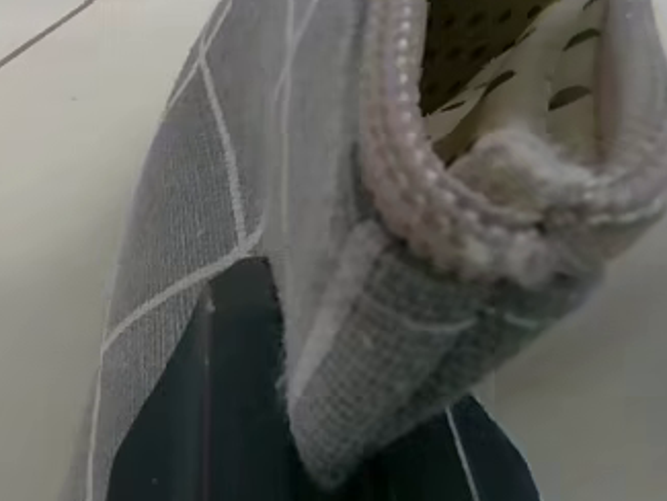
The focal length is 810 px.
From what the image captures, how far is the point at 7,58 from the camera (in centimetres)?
26.3

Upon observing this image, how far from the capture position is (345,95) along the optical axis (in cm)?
6.4

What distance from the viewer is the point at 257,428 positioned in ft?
0.20

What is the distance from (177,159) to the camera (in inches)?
5.04

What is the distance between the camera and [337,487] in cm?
6.6

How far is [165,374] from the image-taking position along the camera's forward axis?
0.07 meters

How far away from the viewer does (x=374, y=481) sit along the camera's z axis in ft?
0.20

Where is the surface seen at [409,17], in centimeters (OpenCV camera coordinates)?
(0.6, -1.9, 6.7)

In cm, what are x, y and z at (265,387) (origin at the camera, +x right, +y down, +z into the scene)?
(-0.6, 1.1, 6.6)

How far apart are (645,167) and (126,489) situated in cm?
4.4

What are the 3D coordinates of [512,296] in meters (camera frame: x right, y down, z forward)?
(0.012, 0.003, 0.056)

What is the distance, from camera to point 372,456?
6.4 cm

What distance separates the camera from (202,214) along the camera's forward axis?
11.4cm

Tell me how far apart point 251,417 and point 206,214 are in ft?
0.18

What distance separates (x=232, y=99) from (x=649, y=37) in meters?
0.06
